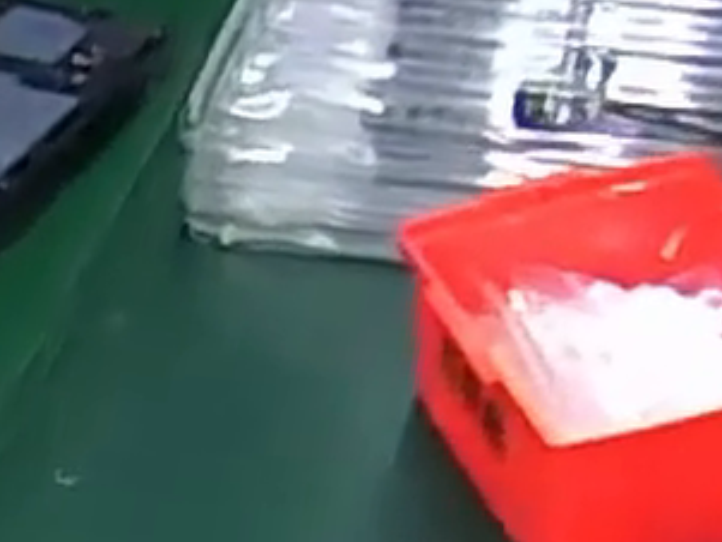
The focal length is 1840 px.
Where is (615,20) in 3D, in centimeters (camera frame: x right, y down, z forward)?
(9.9, -9.8, 71.4)

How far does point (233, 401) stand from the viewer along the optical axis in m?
0.689

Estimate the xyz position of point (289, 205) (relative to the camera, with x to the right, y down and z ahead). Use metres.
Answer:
(-0.027, -0.025, 0.685)

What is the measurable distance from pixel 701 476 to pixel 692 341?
3.30 inches

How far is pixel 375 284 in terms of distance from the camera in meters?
0.693

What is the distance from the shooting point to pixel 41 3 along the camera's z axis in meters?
0.816

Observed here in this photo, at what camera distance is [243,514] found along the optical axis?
2.219 ft

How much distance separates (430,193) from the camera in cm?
67.3

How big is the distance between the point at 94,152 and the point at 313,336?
0.128 metres

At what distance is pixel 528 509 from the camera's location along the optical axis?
541 millimetres

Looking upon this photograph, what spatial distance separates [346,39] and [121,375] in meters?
0.157

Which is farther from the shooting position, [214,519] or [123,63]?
[123,63]

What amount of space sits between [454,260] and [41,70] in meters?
0.259

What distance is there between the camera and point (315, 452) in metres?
0.686

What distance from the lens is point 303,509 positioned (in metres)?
0.680

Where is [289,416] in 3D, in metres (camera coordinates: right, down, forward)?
(-0.027, 0.054, 0.689)

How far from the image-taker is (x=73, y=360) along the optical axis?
685 millimetres

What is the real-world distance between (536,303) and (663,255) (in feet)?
0.167

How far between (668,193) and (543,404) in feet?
0.387
